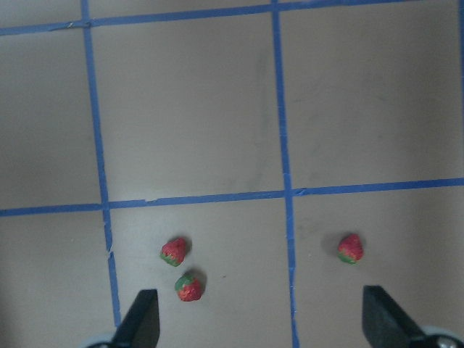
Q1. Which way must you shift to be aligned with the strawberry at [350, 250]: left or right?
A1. right

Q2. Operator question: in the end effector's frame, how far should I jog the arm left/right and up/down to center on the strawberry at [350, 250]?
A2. 0.132 m to the right, then 0.064 m down

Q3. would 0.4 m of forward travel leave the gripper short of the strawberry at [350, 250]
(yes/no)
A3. No

